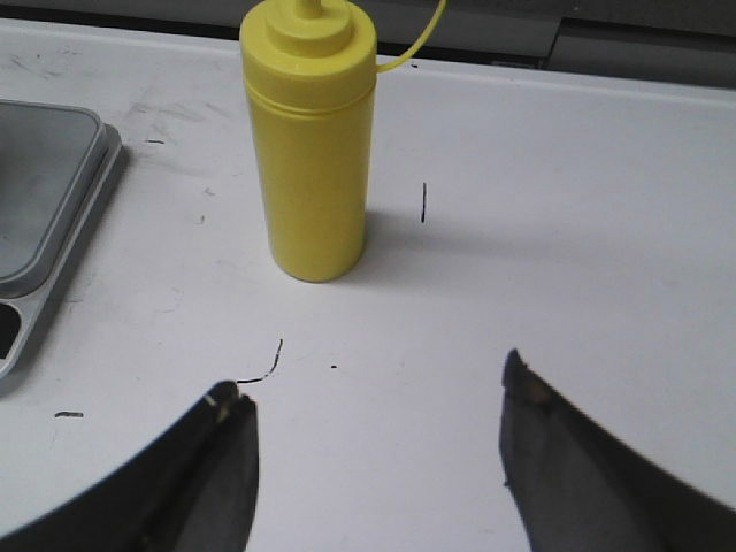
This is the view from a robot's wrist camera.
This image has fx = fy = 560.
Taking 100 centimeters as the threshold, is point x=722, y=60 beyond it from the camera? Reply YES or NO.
NO
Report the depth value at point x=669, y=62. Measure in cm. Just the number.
49.9
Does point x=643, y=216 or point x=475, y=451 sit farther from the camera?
point x=643, y=216
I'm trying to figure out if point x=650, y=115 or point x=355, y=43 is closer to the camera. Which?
point x=355, y=43
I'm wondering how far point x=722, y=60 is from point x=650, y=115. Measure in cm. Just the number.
8.5
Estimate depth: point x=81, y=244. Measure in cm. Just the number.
37.7
